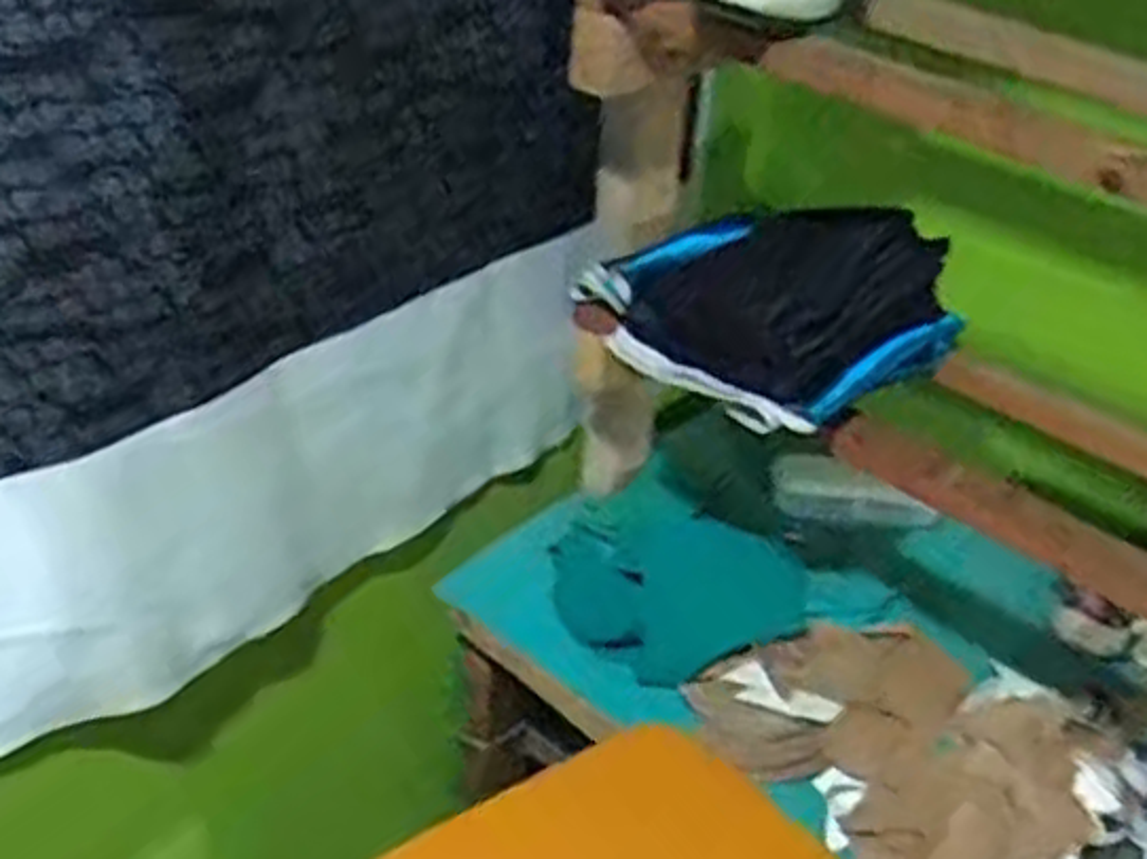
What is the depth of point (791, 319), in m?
0.856
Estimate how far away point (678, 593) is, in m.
1.021
